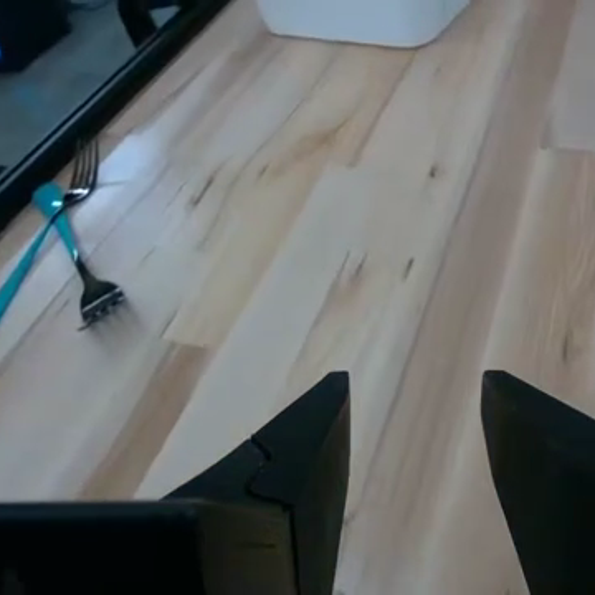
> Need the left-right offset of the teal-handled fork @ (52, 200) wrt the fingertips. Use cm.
Left: 24.5 cm
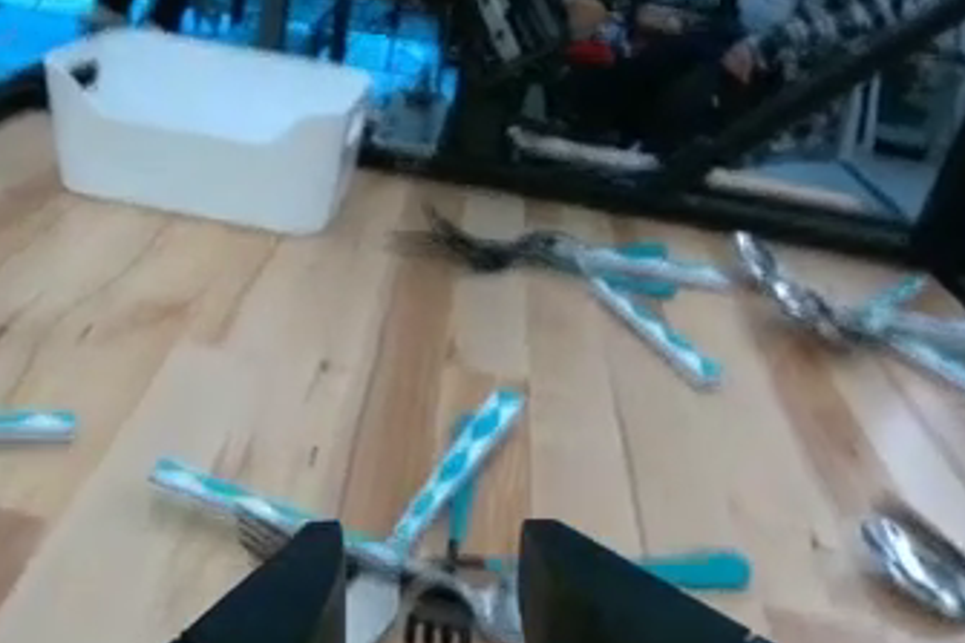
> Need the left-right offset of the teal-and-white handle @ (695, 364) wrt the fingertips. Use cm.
Right: 17.7 cm
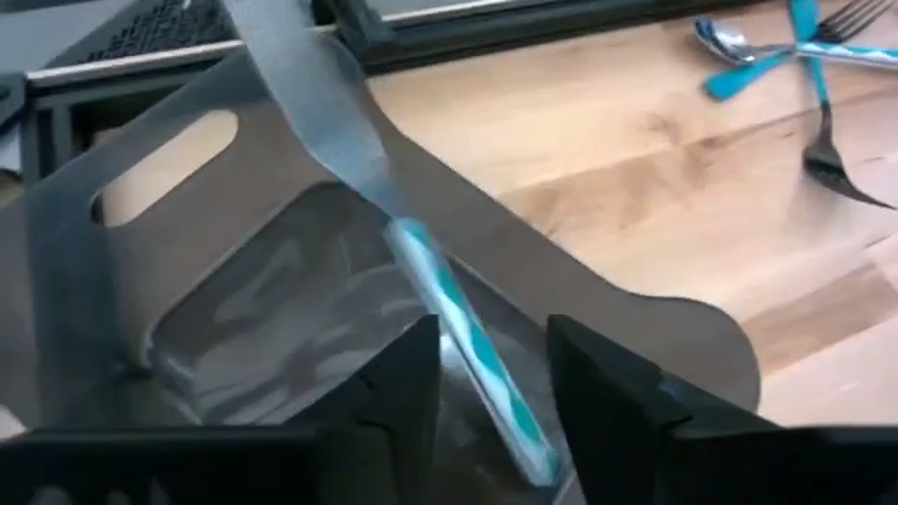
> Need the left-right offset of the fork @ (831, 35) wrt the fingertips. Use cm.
Right: 26.4 cm
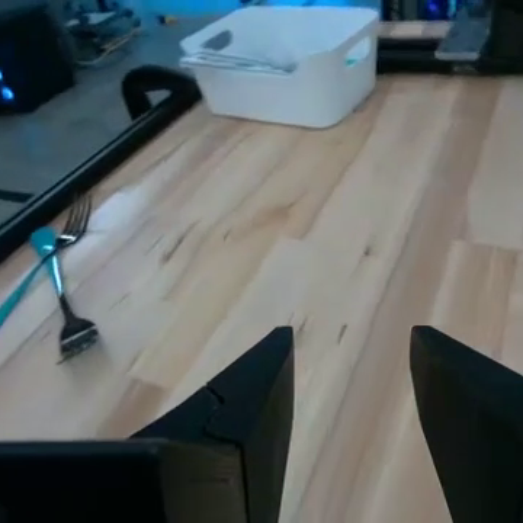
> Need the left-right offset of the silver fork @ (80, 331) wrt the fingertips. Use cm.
Left: 16.9 cm
